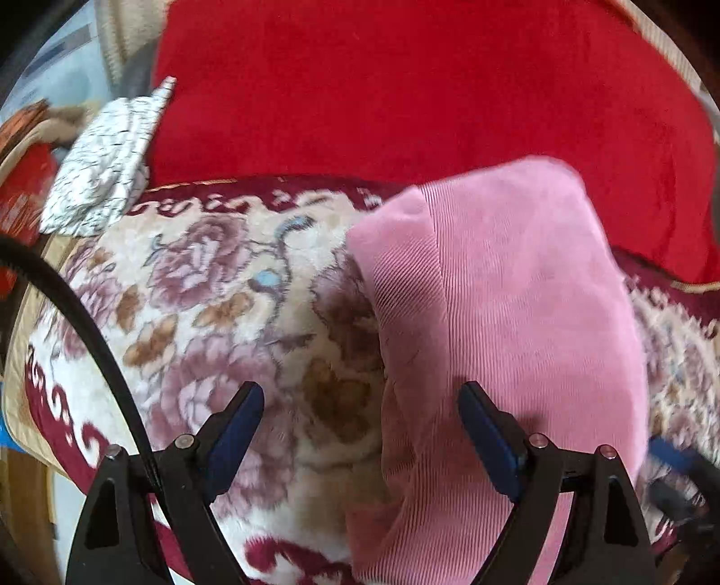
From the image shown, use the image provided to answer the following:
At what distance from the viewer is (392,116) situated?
1.004ft

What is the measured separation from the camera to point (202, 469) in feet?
0.20

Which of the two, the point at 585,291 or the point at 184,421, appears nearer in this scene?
the point at 585,291

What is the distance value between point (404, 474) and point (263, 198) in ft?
1.07

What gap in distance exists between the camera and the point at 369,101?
11.86 inches

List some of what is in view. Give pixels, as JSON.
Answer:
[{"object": "black cable", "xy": [90, 333]}]

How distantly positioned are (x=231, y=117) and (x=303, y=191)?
0.724 ft

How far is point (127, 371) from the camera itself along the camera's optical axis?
0.19 m

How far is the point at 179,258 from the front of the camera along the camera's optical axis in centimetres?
26.4

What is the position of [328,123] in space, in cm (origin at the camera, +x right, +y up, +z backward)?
(-4.1, 26.0, -32.1)

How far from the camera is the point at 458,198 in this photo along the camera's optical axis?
154 mm

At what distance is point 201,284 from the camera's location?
9.48 inches

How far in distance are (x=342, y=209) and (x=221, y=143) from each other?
0.898 feet

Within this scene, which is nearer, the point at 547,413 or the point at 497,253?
the point at 547,413

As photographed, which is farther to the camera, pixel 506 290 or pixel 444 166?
pixel 444 166

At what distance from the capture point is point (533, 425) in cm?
9.9

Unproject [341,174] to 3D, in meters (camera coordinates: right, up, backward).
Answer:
(-0.023, 0.180, -0.338)

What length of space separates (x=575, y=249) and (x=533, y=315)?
67 mm
